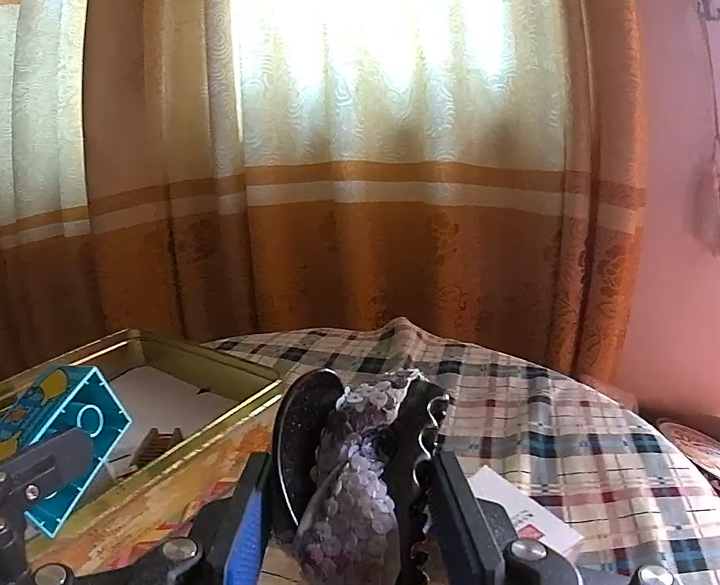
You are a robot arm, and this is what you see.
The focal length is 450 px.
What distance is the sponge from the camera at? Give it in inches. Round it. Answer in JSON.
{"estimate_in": null}
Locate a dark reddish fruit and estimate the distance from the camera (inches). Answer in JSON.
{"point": null, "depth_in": null}
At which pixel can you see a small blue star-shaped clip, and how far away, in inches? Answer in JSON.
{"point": null, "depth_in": null}
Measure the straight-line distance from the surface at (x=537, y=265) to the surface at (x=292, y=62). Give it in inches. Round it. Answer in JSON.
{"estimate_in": 20}
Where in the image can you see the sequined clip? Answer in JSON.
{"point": [356, 503]}
